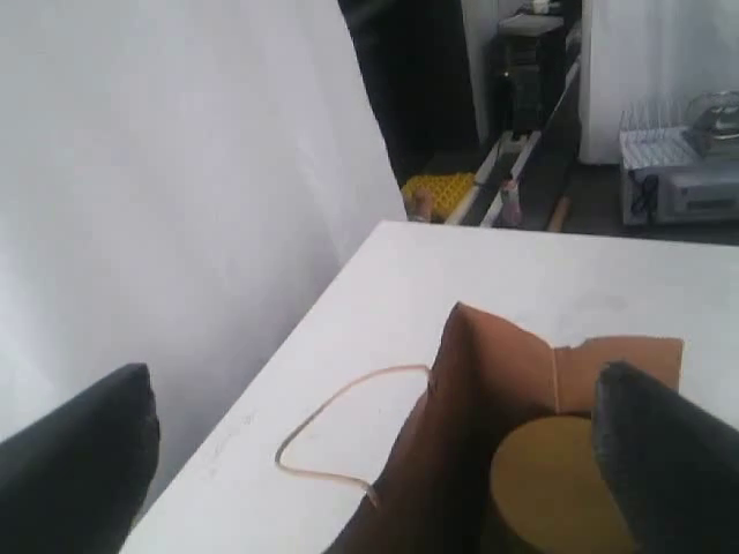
**Question:** Tell me the gap between the fingertips and the round tan lid at (554, 486).
**Answer:** 236 mm

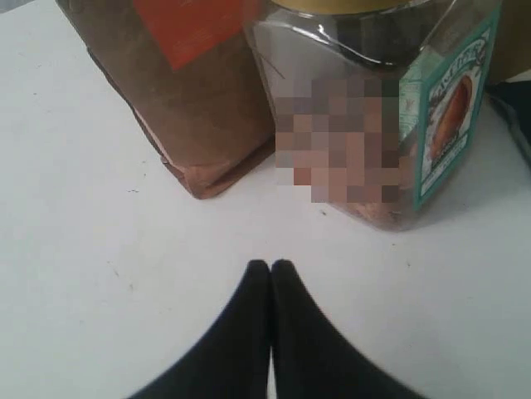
**Question:** Tell me the gap between the fingertips and the jar at (373, 125).
**Answer:** 93 mm

